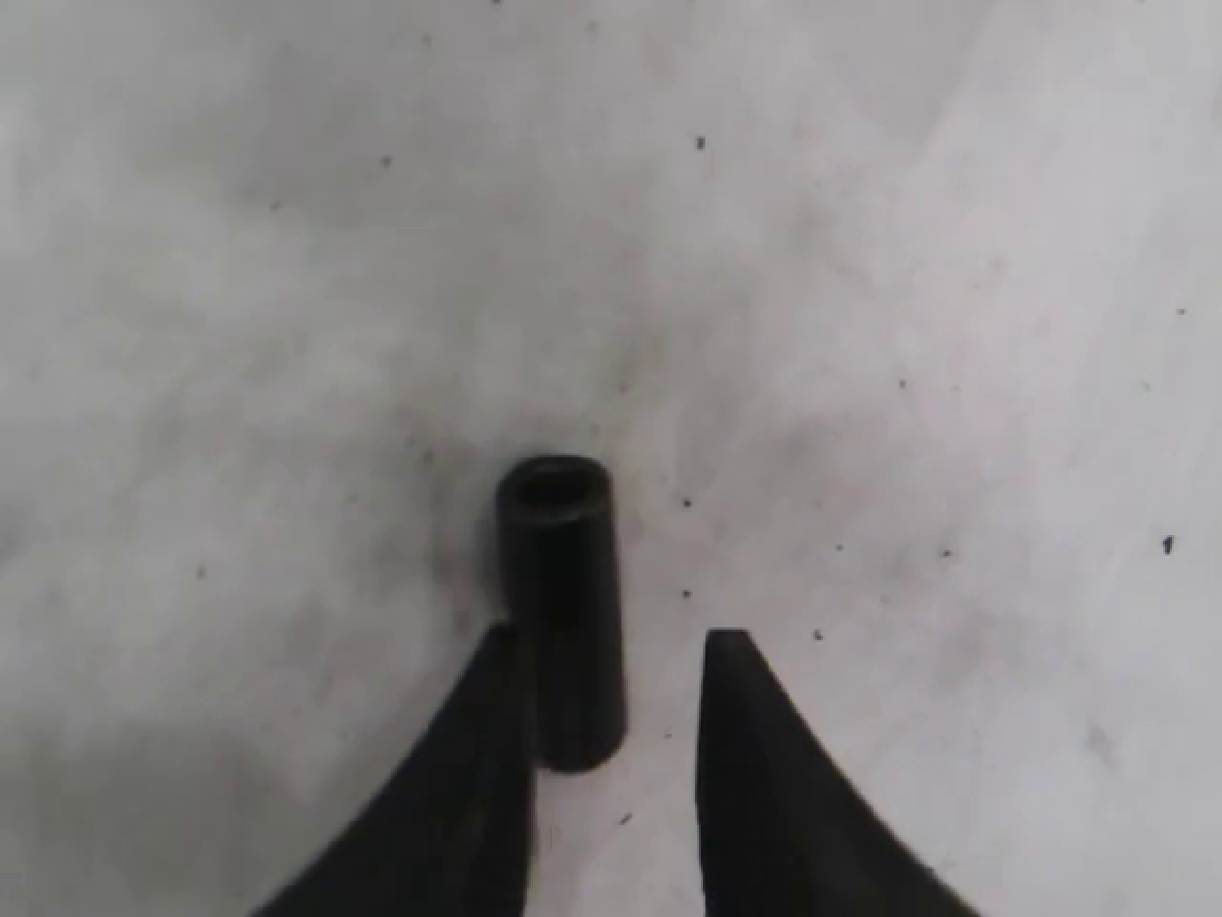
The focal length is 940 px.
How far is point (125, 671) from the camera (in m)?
0.123
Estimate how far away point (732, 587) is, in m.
0.169
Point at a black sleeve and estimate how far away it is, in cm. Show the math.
Position in the image: (564, 602)
Endpoints: (550, 455), (573, 771)
Apparent size = √((573 - 550)² + (771 - 455)²) = 317 px
True size ≈ 5.2 cm
Distance = focal length × true size / apparent size = 940 × 5.2 / 317 = 15.4 cm
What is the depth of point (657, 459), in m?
0.154
